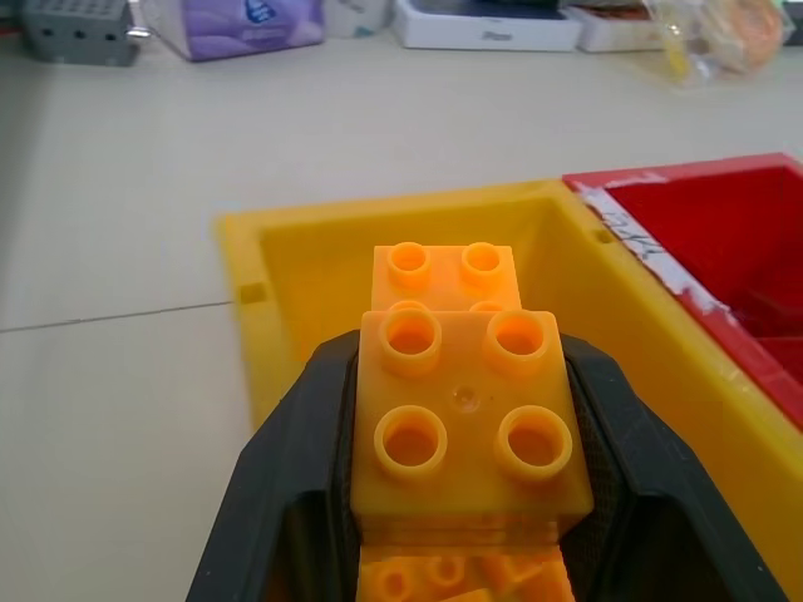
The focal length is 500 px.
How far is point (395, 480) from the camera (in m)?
0.07
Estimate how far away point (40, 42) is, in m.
0.35
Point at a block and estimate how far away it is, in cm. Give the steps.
Location: (468, 420)
Edge pixels: (471, 541), (476, 312)
Span in the image = √((476 - 471)² + (541 - 312)²) = 229 px
Real span ≈ 3.6 cm
Depth = focal length · real span / span in the image = 500 · 3.6 / 229 = 7.9 cm
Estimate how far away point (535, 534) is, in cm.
7.2
